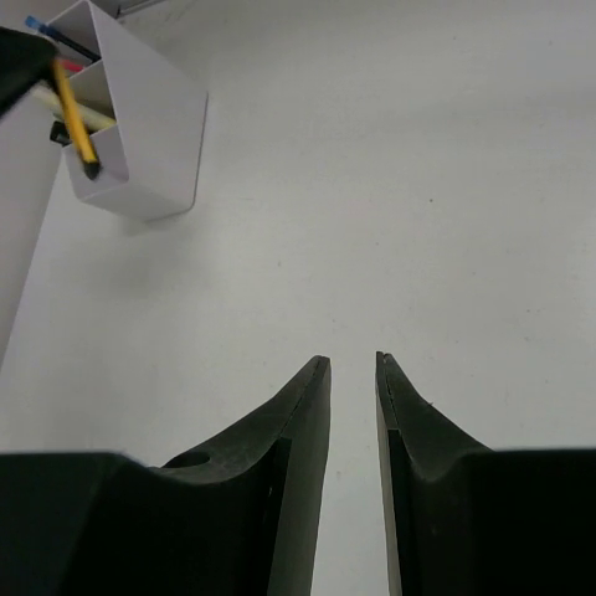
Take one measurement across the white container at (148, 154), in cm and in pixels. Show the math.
Real span ≈ 17.3 cm
Opposite edges: (125, 32), (145, 219)
Span in the image = √((145 − 125)² + (219 − 32)²) = 188 px
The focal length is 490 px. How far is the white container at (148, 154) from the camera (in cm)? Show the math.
Depth = focal length × real span ÷ span in the image = 490 × 17.3 ÷ 188 = 45.1 cm
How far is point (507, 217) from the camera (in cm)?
32.2
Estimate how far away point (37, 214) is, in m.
0.675
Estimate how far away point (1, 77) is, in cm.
28.7
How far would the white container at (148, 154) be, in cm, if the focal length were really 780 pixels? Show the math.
Depth = focal length × real span ÷ span in the image = 780 × 17.3 ÷ 188 = 71.8 cm
